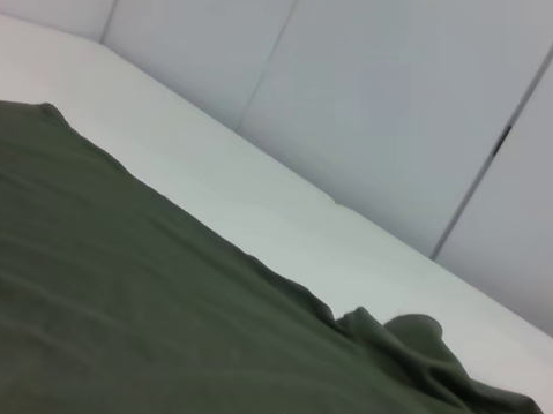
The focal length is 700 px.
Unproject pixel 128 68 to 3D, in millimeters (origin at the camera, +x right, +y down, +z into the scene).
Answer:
(-243, -229, 1150)

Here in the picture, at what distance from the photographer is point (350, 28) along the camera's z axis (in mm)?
1019

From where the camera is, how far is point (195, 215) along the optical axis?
2.199 feet

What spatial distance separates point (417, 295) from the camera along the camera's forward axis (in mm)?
759

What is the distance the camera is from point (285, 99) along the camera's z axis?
107.4 centimetres

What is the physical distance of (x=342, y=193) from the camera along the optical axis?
1.026 metres

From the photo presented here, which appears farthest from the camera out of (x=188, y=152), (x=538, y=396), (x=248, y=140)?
(x=248, y=140)

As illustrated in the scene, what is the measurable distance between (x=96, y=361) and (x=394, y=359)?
249mm

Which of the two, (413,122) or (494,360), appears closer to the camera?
(494,360)

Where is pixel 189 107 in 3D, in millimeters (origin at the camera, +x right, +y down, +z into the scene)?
(-137, -157, 1103)

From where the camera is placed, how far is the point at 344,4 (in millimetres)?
1022

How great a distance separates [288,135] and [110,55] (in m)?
0.352

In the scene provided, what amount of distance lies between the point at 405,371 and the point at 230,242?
189 millimetres

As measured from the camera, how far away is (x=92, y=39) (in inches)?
48.51

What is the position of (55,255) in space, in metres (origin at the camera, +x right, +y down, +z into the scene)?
(-0.146, 0.032, 0.465)

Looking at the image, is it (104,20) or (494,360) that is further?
(104,20)

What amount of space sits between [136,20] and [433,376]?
2.913 ft

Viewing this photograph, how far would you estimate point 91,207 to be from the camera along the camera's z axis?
564 mm

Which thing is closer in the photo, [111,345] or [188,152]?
[111,345]

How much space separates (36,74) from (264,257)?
41.7 centimetres

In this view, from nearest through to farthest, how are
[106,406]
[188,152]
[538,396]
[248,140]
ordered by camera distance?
[106,406]
[538,396]
[188,152]
[248,140]

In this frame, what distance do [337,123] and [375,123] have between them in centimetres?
5.9

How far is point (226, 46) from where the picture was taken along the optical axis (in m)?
1.124
